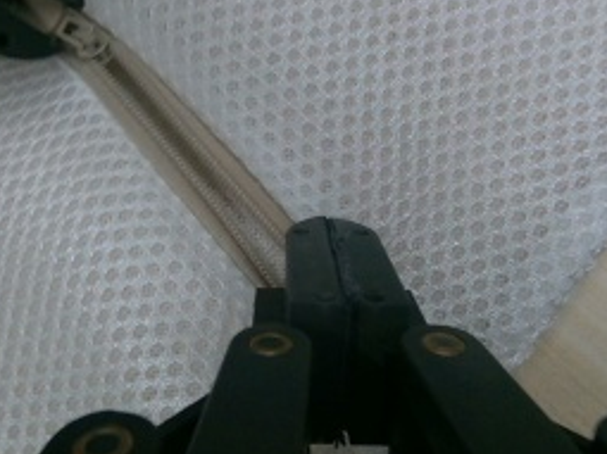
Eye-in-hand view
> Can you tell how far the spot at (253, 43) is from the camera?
Around 12.8 cm
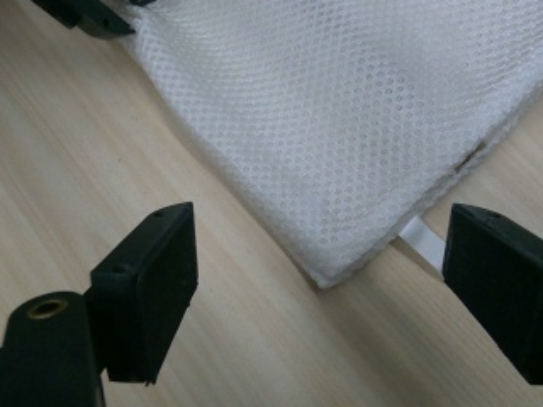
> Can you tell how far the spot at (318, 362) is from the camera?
Around 14.6 cm
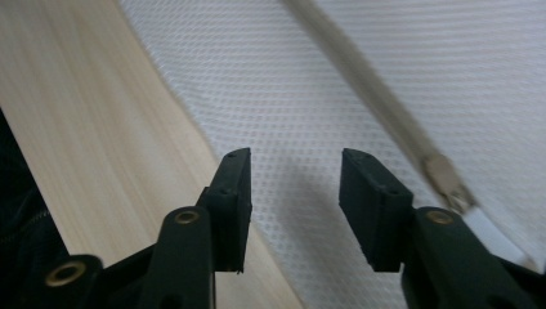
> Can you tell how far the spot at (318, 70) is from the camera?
Around 13.9 cm
